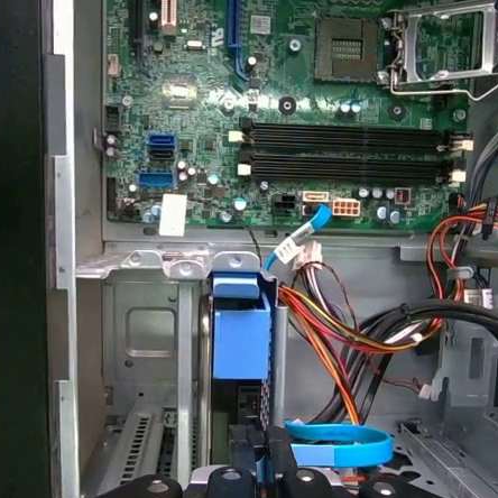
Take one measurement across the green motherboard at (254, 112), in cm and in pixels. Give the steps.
Real span ≈ 24.5 cm
Opposite edges: (104, 108), (467, 118)
Span in pixels = √((467 - 104)² + (118 - 108)²) = 363 px
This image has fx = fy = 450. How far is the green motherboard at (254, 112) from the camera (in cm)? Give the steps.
Depth = focal length × real span / span in pixels = 450 × 24.5 / 363 = 30.4 cm
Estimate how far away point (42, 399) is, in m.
0.15
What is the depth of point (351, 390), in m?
0.27
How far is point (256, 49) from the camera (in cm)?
29.2
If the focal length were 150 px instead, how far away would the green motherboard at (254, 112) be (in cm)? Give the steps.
Depth = focal length × real span / span in pixels = 150 × 24.5 / 363 = 10.1 cm
